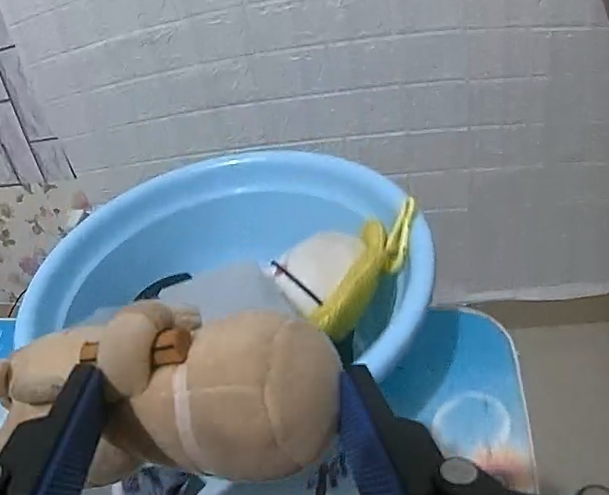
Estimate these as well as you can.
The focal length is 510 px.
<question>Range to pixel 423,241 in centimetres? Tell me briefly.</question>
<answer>Pixel 423,241 sits about 27.4 cm away.</answer>
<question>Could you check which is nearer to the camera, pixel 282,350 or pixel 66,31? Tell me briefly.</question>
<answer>It's pixel 282,350.</answer>
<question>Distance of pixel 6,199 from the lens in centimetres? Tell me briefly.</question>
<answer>I'd estimate 92.5 cm.</answer>
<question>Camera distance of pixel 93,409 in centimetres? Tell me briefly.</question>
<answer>Estimated at 9.8 cm.</answer>
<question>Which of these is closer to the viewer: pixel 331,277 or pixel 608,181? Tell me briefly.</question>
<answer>Pixel 331,277 sits closer.</answer>
